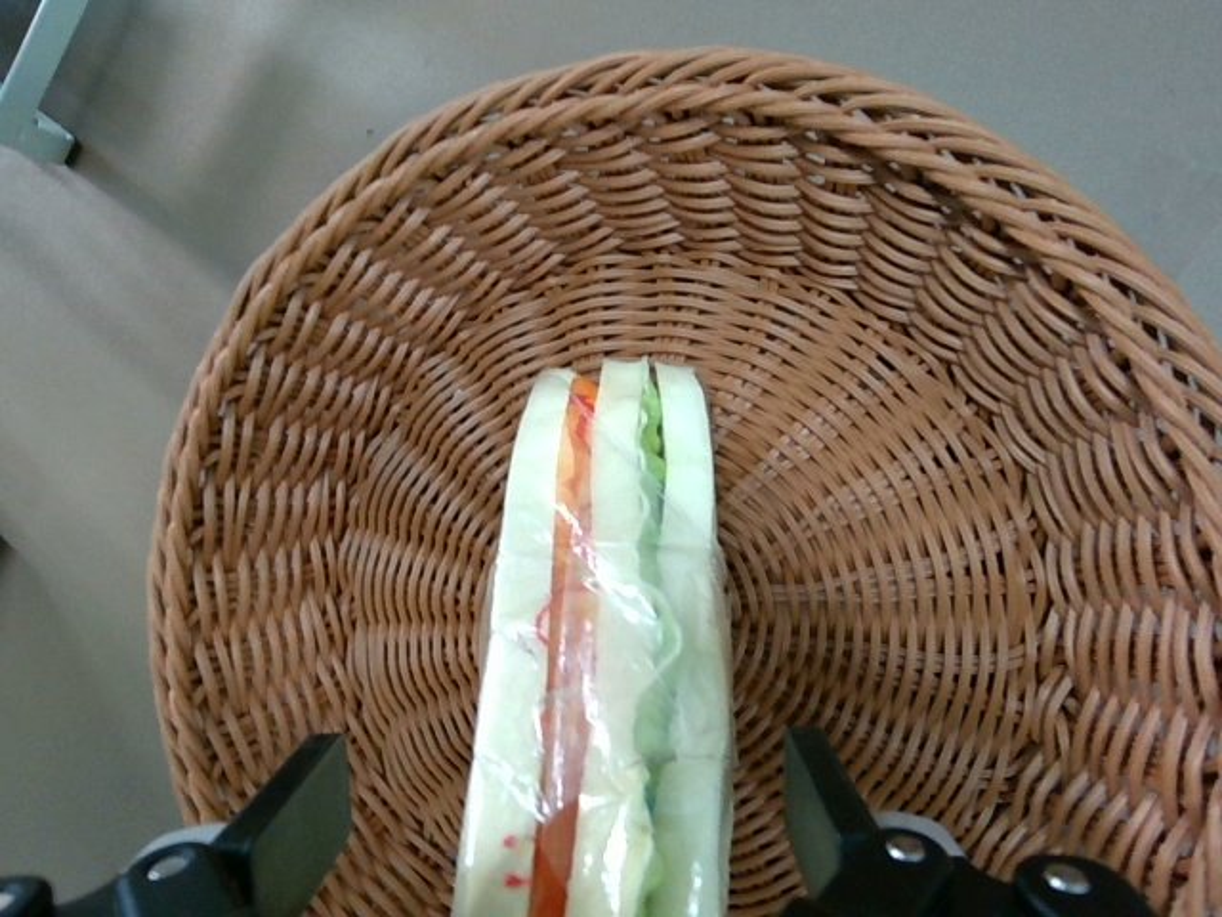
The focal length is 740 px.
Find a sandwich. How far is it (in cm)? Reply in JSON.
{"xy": [596, 812], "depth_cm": 12.7}
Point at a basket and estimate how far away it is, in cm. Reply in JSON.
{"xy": [965, 405], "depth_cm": 20.5}
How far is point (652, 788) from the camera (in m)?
0.13
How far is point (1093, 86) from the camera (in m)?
0.21
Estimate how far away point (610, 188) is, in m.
0.21
